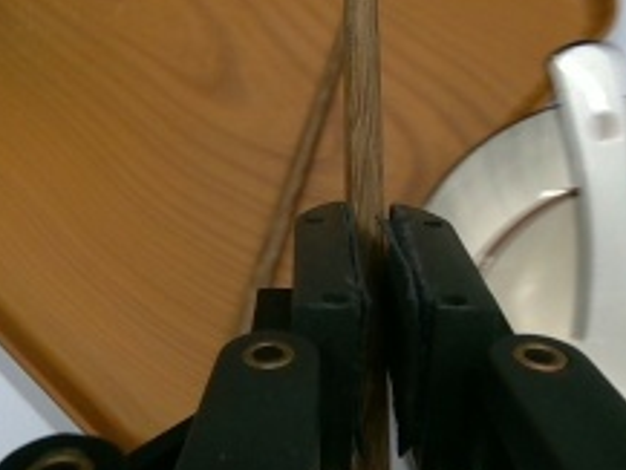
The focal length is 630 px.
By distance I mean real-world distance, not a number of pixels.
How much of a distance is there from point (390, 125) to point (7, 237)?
5.61 inches

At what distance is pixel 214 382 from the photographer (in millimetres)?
66

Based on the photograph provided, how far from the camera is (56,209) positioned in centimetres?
22.0

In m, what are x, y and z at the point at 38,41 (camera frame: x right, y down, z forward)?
(-0.109, -0.077, 0.247)

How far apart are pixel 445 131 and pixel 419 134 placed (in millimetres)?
10

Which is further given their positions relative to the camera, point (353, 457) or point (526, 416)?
point (353, 457)

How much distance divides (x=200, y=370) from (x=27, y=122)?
11.6 centimetres

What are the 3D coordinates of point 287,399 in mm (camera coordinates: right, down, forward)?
(-3, 17, 64)

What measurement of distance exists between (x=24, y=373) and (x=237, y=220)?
0.09 meters

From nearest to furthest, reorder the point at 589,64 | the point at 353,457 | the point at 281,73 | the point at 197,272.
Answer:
the point at 353,457 → the point at 589,64 → the point at 197,272 → the point at 281,73

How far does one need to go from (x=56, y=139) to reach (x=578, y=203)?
0.18 m

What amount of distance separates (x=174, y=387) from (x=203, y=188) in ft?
0.23

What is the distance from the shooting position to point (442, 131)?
23.6 centimetres

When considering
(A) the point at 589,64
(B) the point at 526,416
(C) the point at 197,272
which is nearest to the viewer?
(B) the point at 526,416

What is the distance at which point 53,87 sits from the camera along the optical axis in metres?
0.24

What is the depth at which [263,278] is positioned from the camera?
0.695ft

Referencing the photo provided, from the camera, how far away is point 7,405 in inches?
7.73

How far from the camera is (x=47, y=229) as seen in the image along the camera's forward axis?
8.54 inches

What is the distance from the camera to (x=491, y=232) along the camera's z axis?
0.21 meters

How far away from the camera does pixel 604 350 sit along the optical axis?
0.504 feet

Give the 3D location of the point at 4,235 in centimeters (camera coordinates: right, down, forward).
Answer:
(-10.7, 0.0, 21.6)

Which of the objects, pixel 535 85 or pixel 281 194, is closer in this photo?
pixel 281 194

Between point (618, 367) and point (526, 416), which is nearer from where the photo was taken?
point (526, 416)
